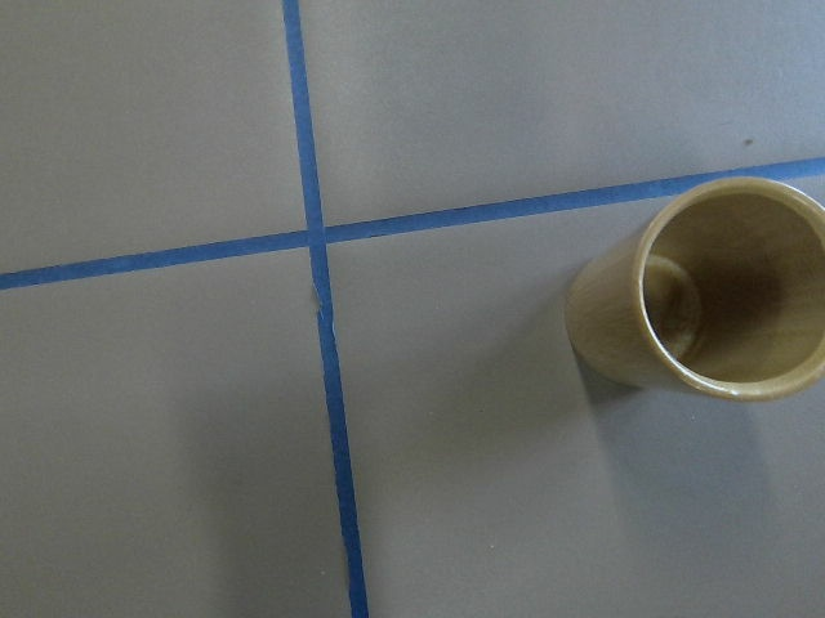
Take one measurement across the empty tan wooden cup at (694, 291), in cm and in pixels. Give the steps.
True span: about 7.6 cm
Edge pixels: (694, 188), (694, 392)
Span in pixels = 392 - 188 = 204 px
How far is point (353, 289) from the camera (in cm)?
35.5
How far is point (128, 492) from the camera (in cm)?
35.3
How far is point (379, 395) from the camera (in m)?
0.350
